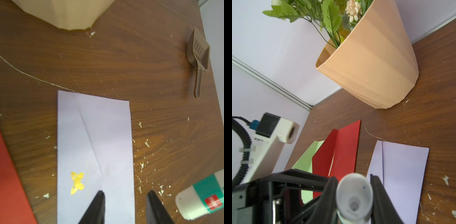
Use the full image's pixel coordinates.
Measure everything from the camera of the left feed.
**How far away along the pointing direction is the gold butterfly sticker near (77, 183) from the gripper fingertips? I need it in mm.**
46

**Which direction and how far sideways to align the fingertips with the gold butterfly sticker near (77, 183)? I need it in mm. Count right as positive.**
-60

